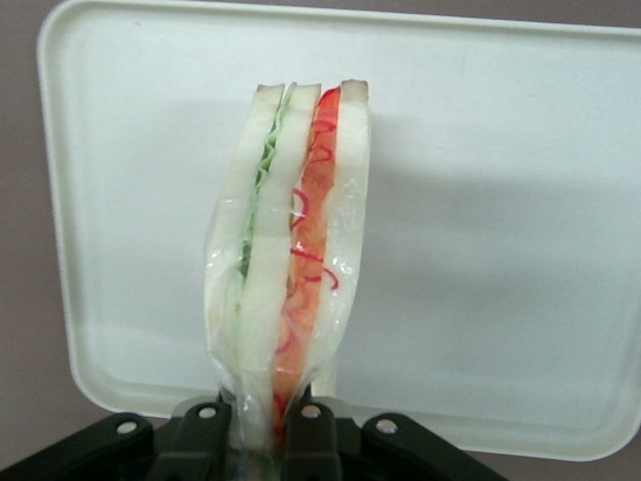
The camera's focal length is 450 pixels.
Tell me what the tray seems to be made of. The tray seems to be made of plastic.
Is it the case that the sandwich at column 293, row 238 lies farther from the camera than the tray at column 513, row 203? Write 1 for yes and 0 for no. 0
Report the point-to-point distance between the sandwich at column 293, row 238 and the tray at column 513, row 203. Somewhere around 7.1 inches.
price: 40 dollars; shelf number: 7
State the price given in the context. 40 dollars
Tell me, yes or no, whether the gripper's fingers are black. Yes, the gripper's fingers are black.
is the camera less than 10 inches away from the spot at column 271, row 103
Write 1 for yes and 0 for no. 1
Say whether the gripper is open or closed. The gripper is mostly closed, with its fingers around the end of the wrapped item.
